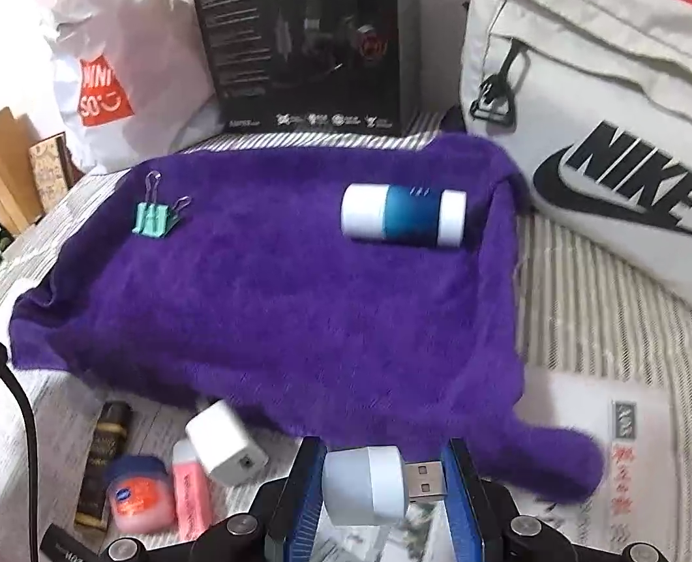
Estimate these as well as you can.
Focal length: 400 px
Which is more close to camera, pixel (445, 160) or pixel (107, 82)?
Pretty sure it's pixel (445, 160).
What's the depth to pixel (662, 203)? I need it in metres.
About 0.185 metres.
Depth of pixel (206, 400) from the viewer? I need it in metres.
0.180 metres from the camera.
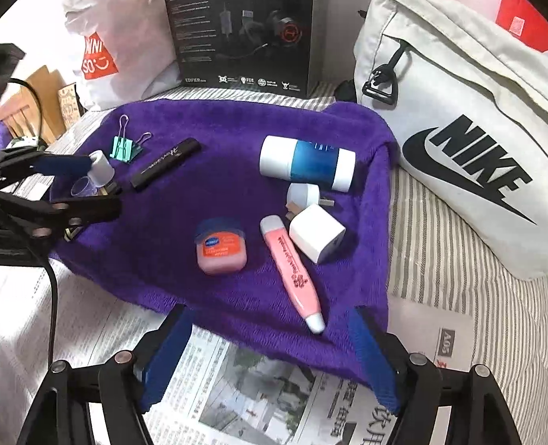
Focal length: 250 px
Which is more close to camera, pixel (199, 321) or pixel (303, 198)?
Pretty sure it's pixel (199, 321).
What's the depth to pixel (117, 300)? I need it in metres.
About 0.157 metres.
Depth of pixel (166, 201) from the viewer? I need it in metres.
0.204 metres from the camera.
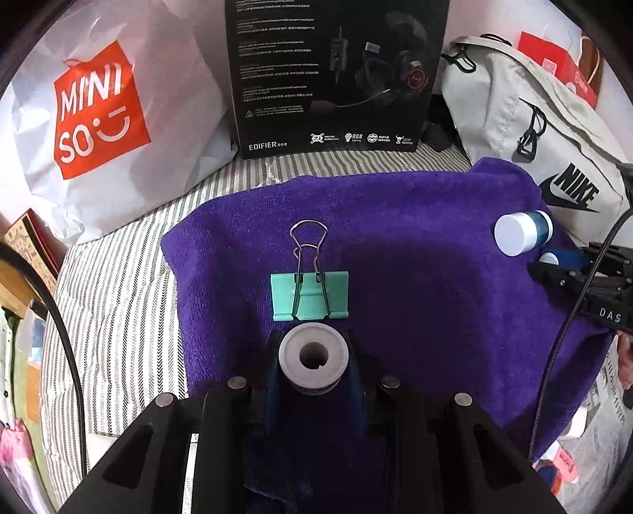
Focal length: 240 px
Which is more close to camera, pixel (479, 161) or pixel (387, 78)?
Pretty sure it's pixel (387, 78).
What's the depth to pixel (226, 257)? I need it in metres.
About 0.130 metres.
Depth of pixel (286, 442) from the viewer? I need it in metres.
0.097 metres from the camera.
